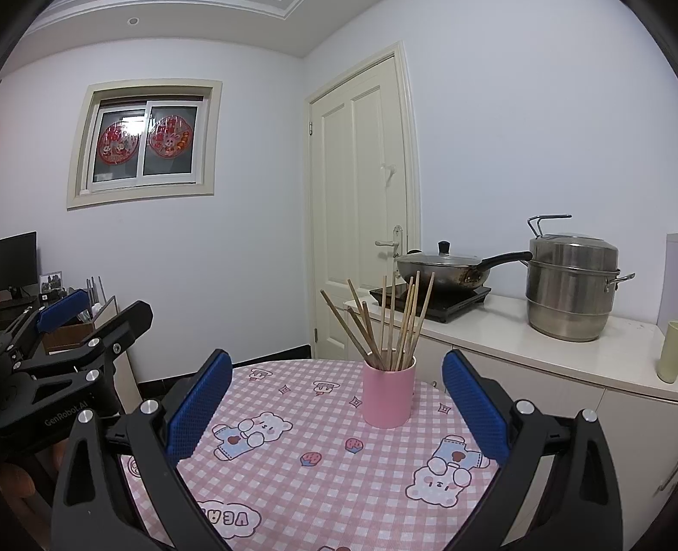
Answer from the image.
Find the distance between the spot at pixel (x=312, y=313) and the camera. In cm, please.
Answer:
About 199.6 cm.
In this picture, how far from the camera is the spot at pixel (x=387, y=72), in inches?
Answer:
About 44.7 in.
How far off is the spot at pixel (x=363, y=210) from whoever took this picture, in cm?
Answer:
About 144.4 cm.
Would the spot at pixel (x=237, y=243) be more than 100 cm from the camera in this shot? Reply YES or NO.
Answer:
YES.
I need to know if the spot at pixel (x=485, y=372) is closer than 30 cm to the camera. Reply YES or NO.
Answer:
NO.
